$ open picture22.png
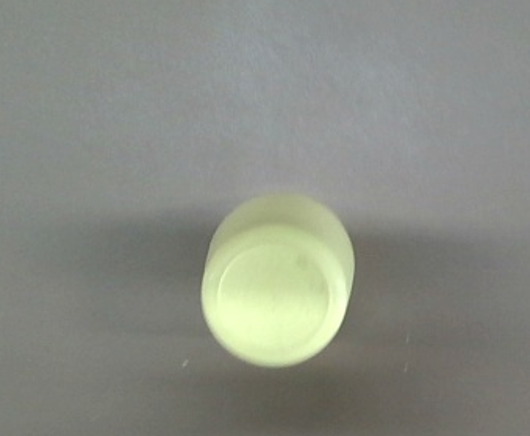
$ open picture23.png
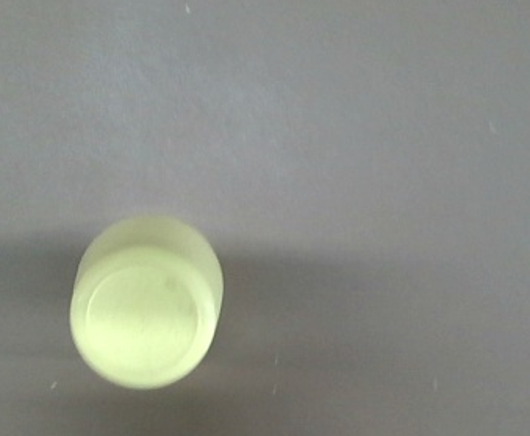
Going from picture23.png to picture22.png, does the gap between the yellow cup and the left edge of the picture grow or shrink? grow
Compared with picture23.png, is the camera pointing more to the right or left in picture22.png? left
